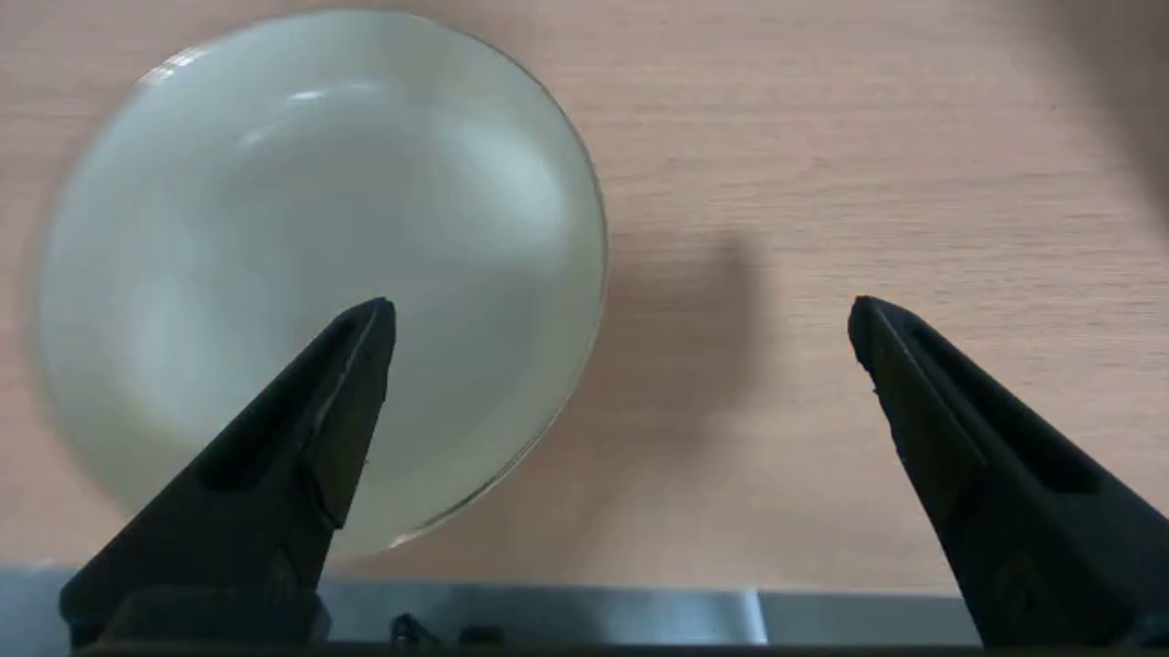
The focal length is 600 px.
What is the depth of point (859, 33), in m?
0.195
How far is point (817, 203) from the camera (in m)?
0.176
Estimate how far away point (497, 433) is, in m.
0.156
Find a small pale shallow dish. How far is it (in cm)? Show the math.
Pixel: (313, 274)
Edges: (52, 221), (596, 330)
Size in pixels = sqrt((596 - 52)**2 + (330 - 221)**2) = 555 px
Actual size ~ 16.5 cm
Depth = focal length * actual size / size in pixels = 600 * 16.5 / 555 = 17.8 cm
